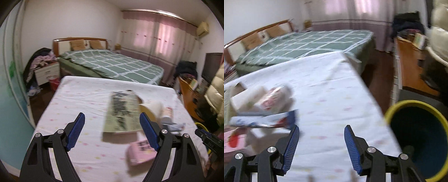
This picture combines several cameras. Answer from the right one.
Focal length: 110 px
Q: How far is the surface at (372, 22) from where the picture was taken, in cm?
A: 231.6 centimetres
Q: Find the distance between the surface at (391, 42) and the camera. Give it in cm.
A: 233.3 centimetres
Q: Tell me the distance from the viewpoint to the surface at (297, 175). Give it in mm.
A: 120 millimetres
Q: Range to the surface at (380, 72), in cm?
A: 187.4 centimetres
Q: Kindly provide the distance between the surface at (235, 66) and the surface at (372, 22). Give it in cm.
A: 306.0 centimetres
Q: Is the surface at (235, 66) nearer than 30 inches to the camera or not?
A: no
